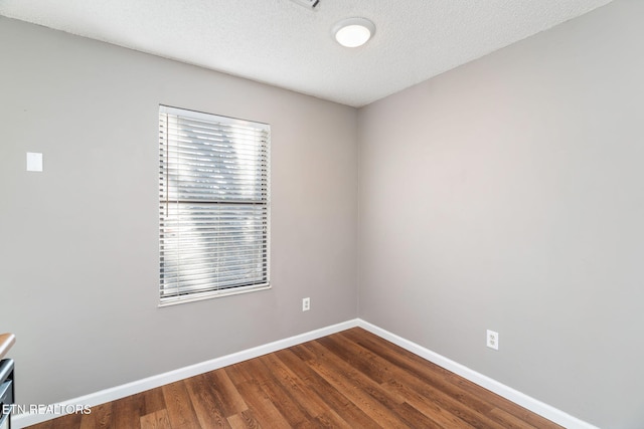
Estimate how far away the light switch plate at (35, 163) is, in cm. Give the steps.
Opposite edges: (34, 152), (34, 172)
Real span ≈ 12.0 cm
Span in pixels = 172 - 152 = 20 px
Focal length ≈ 300 px
Distance = focal length × real span / span in pixels = 300 × 12.0 / 20 = 180.0 cm
